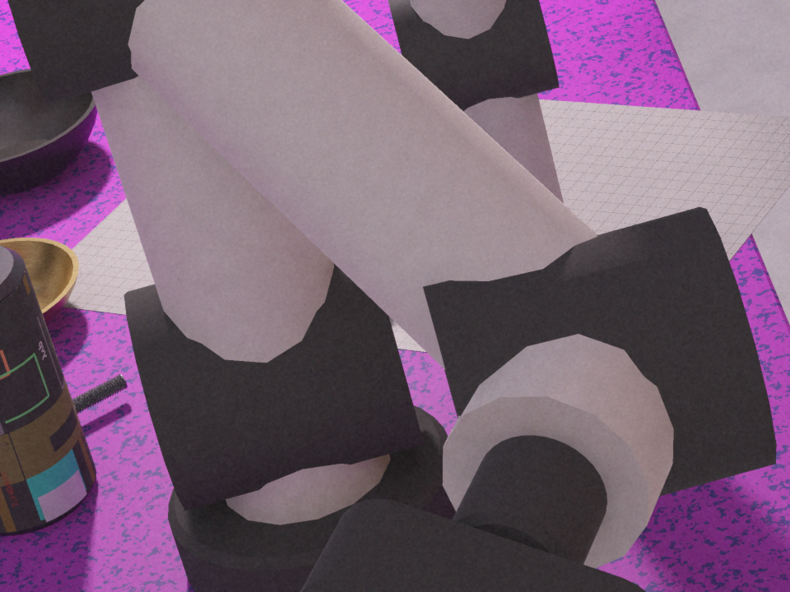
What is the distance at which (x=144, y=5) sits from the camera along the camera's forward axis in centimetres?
115.6

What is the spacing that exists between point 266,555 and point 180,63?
0.797ft

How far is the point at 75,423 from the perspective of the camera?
141.7 centimetres

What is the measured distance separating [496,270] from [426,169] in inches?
1.84

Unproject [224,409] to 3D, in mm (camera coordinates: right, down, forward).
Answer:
(-70, 46, 1267)

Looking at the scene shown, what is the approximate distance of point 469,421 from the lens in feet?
3.458

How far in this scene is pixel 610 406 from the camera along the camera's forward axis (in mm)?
1044

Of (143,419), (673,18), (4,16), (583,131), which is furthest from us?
(673,18)

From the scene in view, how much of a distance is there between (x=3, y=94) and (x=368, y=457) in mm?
532

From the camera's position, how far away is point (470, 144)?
1121 millimetres

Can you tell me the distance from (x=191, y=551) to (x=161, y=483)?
0.113 meters

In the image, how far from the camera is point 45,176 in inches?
66.50

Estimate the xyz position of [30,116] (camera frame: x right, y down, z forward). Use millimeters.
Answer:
(-205, -101, 1755)

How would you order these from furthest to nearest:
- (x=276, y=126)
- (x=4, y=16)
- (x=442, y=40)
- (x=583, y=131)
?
(x=4, y=16), (x=583, y=131), (x=442, y=40), (x=276, y=126)

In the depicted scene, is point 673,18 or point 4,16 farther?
point 673,18

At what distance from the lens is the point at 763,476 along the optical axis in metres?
1.321

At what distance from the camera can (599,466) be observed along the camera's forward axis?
104.7cm

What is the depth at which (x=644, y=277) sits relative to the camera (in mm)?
1077

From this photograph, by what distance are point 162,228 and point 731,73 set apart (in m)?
2.420

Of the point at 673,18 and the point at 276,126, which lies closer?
the point at 276,126

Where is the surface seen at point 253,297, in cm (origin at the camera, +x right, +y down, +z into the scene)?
(-5.7, 0.1, 124.9)

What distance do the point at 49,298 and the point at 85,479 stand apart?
18.6cm
